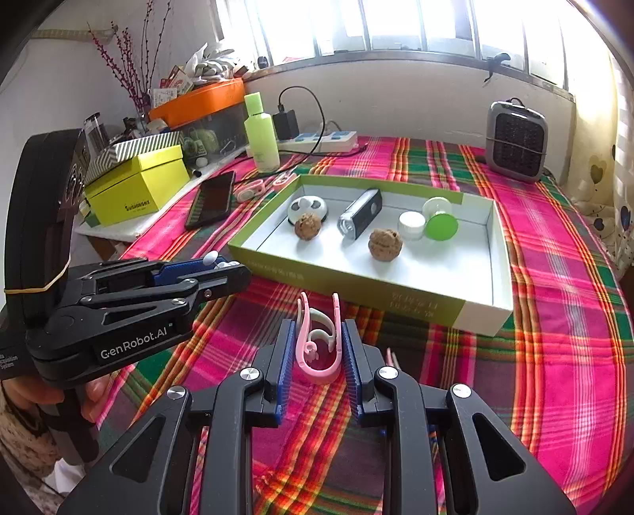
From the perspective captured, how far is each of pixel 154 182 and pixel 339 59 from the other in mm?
529

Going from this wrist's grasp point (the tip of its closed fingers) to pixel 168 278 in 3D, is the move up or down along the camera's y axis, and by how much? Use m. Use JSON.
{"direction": "up", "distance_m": 0.028}

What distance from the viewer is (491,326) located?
0.136 m

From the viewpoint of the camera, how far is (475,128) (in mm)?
441

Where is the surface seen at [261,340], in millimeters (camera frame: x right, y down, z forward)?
(-42, 59, 182)

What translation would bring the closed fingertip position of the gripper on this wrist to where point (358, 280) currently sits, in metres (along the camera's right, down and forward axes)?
(0.029, -0.027, 0.038)

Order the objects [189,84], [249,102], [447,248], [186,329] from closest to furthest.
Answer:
[186,329]
[447,248]
[249,102]
[189,84]

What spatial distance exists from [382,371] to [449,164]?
0.409 metres

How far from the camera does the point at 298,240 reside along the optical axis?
10.21 inches

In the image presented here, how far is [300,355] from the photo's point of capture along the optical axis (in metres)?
0.103

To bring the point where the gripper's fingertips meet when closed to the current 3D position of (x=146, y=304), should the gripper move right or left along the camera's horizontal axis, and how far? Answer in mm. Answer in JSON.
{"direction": "left", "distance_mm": 77}

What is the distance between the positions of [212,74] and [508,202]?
669 millimetres

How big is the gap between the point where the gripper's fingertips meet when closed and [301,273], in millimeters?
72

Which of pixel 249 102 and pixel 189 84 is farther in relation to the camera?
pixel 189 84

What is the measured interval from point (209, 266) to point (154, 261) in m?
0.045

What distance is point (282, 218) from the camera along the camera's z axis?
289 millimetres

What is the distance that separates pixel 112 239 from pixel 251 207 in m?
0.421

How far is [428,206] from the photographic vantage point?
225 millimetres

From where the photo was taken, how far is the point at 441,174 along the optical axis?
324 millimetres

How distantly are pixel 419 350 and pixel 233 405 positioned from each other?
0.134 metres

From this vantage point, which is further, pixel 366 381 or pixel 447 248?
pixel 447 248

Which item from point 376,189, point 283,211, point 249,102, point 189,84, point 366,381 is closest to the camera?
point 366,381

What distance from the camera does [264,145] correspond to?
1.291ft

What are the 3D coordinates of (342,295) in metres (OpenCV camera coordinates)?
(0.021, 0.023, 0.190)

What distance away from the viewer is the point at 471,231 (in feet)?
0.733

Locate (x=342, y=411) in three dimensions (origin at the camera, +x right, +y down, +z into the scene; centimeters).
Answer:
(1.8, 9.2, 13.4)
